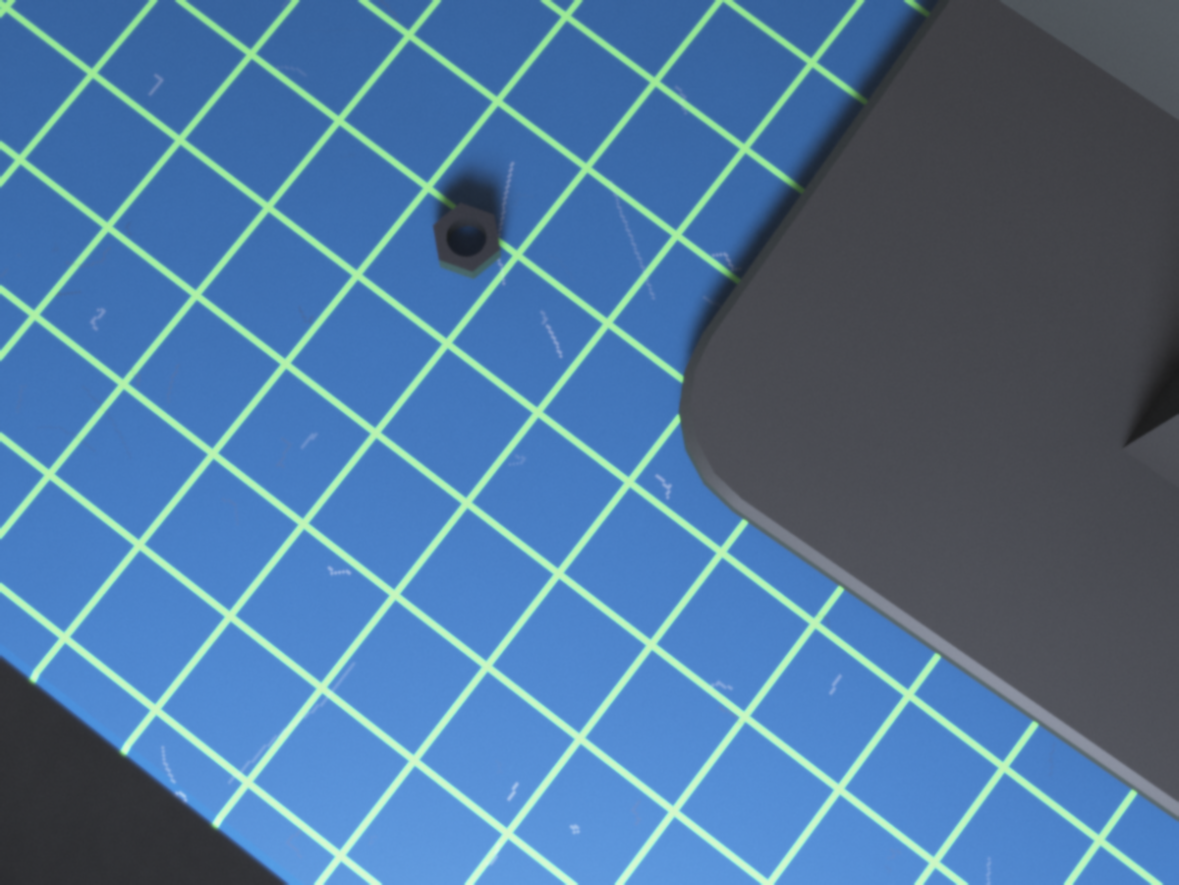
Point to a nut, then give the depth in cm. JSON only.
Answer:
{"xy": [458, 221], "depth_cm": 45.0}

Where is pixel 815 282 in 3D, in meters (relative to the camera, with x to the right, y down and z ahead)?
(0.046, -0.032, 0.444)

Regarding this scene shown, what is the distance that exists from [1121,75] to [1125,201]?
0.094 metres

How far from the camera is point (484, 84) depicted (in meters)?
0.460

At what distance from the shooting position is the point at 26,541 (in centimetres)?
44.3

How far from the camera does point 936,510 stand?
437 millimetres

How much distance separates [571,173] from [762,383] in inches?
2.42

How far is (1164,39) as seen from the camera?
0.337 meters

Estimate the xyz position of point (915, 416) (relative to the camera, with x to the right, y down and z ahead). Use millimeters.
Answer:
(66, -5, 440)

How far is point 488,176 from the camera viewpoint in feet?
1.499

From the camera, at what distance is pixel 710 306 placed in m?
0.453

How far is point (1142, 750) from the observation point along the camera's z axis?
1.410ft

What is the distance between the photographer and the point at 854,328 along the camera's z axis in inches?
17.42

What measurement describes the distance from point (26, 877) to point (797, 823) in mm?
842
